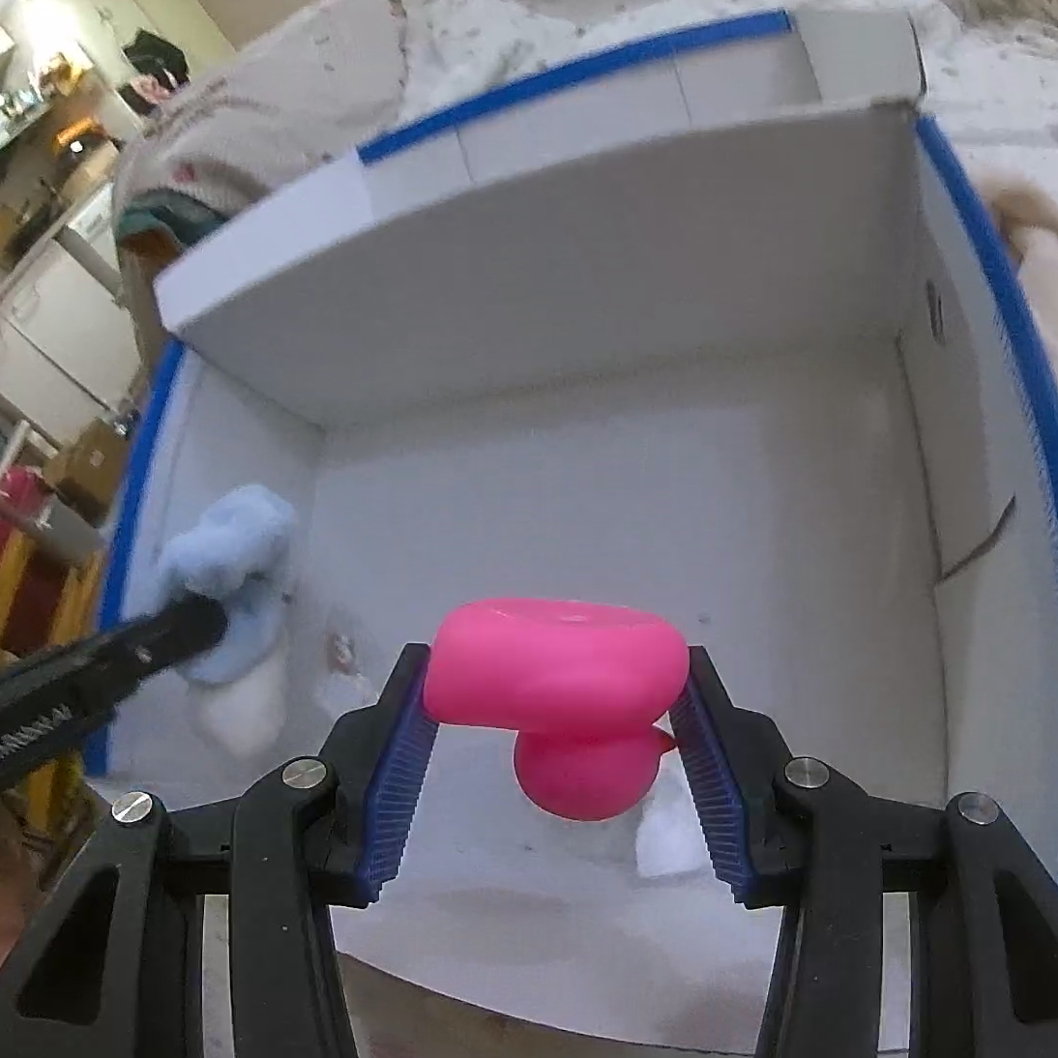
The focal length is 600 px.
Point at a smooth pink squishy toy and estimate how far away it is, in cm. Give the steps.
Position in the image: (558, 663)
Opposite edges: (424, 679), (656, 725)
Apparent size = sqrt((656 - 424)^2 + (725 - 679)^2) = 237 px
Physical size: about 4.0 cm
Distance from the camera = focal length * physical size / apparent size = 600 * 4.0 / 237 = 10.1 cm
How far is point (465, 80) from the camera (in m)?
0.618
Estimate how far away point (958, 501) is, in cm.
16.5
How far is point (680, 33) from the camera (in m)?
0.288
